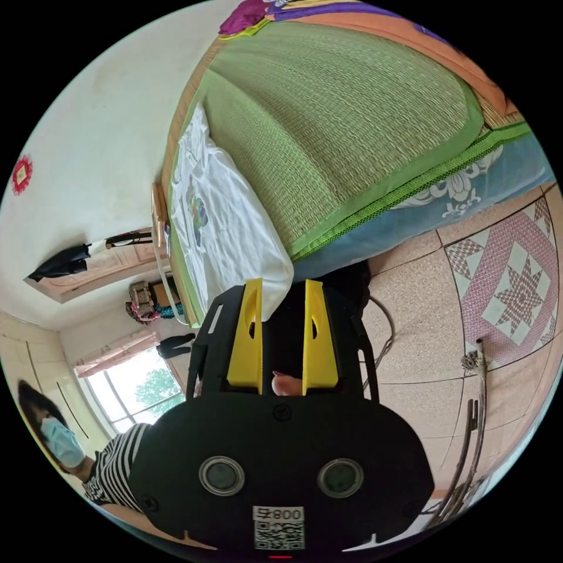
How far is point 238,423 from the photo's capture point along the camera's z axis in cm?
4.1

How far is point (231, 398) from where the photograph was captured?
0.047m

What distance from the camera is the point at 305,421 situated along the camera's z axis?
1.65 inches

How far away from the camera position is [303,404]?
47 mm

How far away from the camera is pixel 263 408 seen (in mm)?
45

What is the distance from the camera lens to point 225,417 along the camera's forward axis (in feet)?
0.137

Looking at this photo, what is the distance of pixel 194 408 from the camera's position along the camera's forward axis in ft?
0.140

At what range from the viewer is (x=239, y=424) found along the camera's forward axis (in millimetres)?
40
